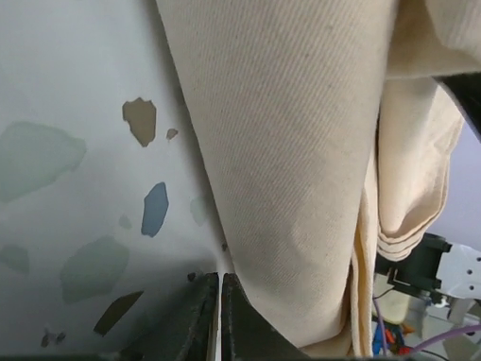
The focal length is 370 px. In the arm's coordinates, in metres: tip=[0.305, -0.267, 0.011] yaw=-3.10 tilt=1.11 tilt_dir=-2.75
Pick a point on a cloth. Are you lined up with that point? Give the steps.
Cloth: pixel (286, 69)
Spot straight below the gripper: (221, 275)
Offset right in the image ≈ -0.027 m (measured in the arm's xy plane; from this camera angle, the point appears right of the landing spot)
Offset up in the image ≈ 0.084 m
Image right, in the arm's axes = (cos(yaw), sin(yaw)) = (cos(-3.10), sin(-3.10)) = (-0.999, -0.042)
Image up, in the arm's axes = (-sin(yaw), cos(yaw)) = (0.042, -0.999)
Move = offset right × image right + offset up × image up = -0.027 × (-0.999, -0.042) + 0.084 × (0.042, -0.999) = (0.031, -0.083) m
Target = tip + move = (0.305, -0.267) + (0.031, -0.083) = (0.336, -0.350) m
Length of the move = √(0.031² + (-0.083)²) = 0.089 m
Lined up (within 0.02 m)? 0.089 ≥ 0.02, so no
